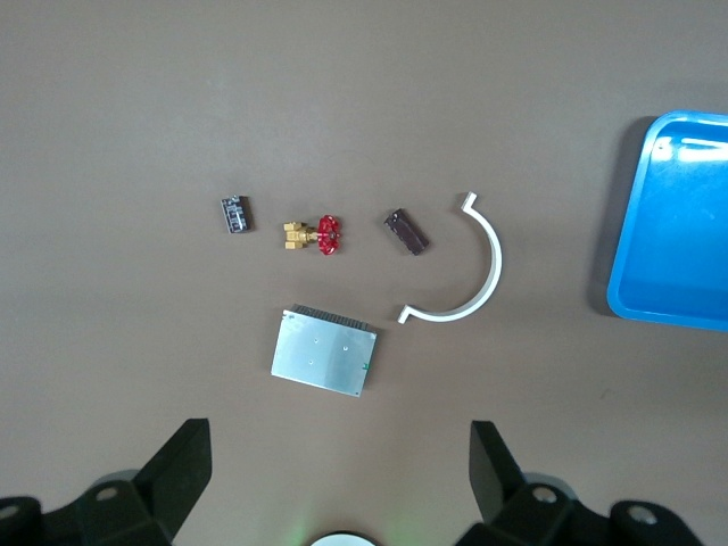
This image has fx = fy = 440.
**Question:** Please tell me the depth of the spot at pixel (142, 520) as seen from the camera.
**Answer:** 4 in

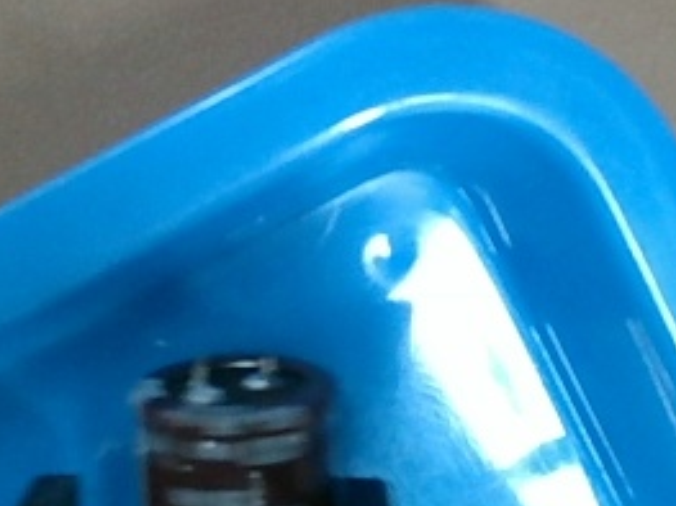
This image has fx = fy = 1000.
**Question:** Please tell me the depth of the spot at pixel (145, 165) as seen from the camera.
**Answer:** 5 in

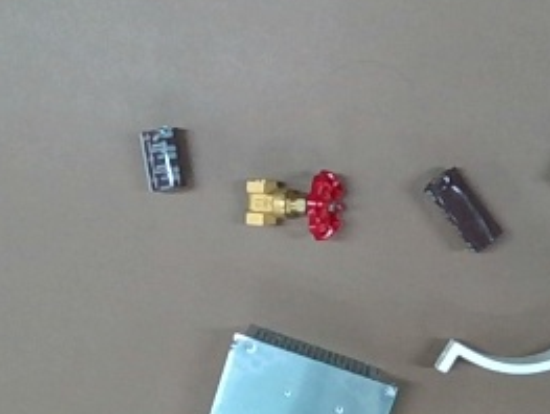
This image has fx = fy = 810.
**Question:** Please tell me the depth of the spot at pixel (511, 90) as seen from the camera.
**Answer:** 24 in

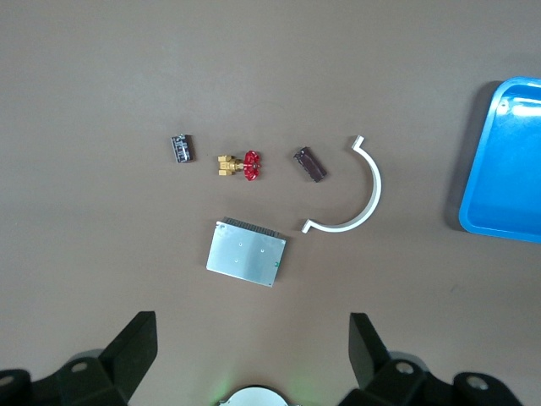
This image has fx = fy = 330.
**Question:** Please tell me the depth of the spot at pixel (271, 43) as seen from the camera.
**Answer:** 22 in

